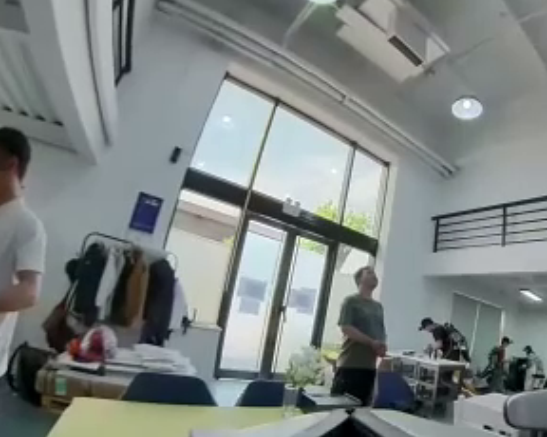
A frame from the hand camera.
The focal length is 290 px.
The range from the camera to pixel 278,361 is 400 cm.
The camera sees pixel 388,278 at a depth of 469 cm.
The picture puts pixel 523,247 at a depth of 343 cm.
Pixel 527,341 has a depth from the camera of 462 cm.
